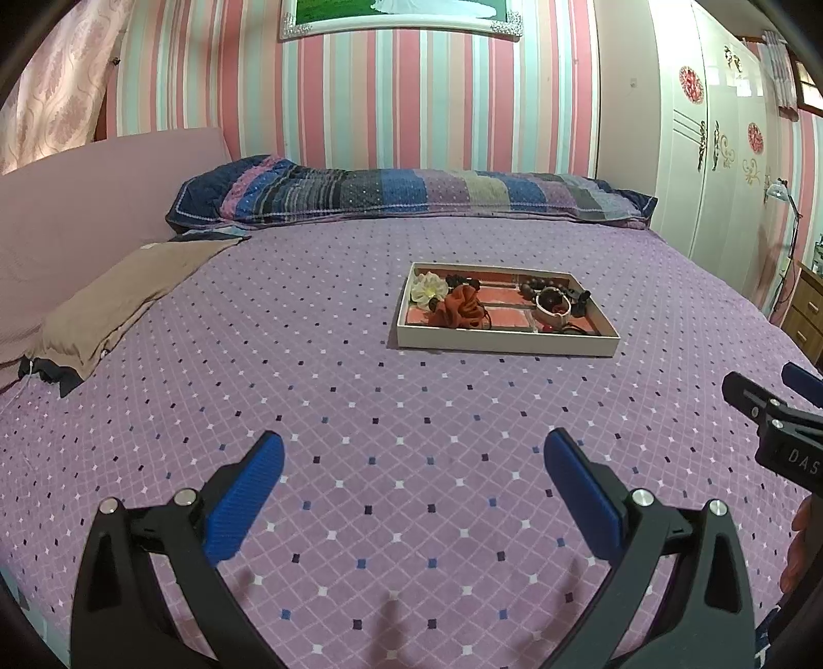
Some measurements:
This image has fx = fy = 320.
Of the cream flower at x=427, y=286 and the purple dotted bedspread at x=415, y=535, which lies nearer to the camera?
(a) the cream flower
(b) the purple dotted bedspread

(b)

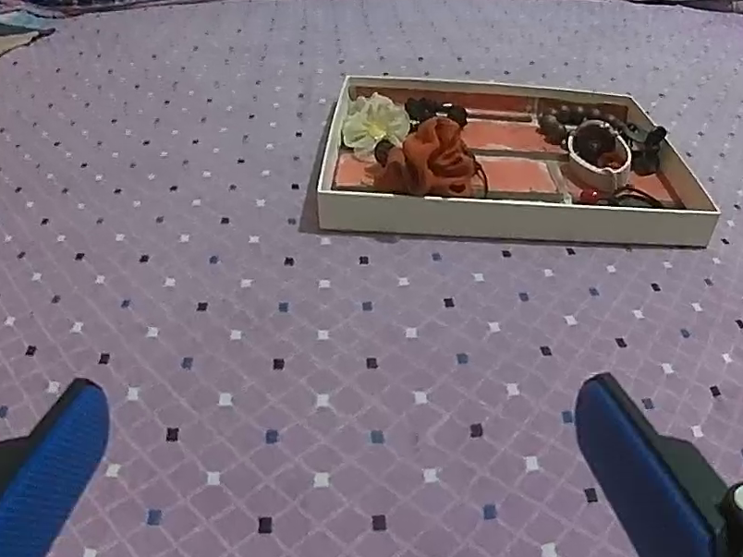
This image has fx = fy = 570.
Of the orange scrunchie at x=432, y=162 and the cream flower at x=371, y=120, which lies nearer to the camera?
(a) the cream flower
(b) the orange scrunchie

(b)

